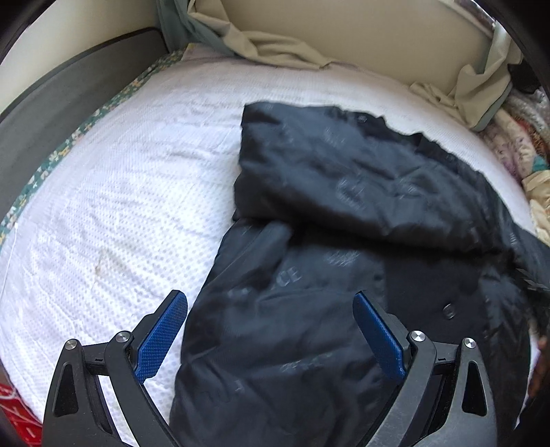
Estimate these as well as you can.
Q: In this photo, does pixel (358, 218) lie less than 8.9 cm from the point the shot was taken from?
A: no
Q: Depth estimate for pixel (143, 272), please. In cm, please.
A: 17.7 cm
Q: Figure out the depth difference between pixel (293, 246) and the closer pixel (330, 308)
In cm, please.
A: 3.2 cm
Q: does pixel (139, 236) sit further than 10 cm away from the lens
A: yes
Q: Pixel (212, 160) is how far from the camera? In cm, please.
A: 27.3 cm
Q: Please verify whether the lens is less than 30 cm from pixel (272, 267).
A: yes
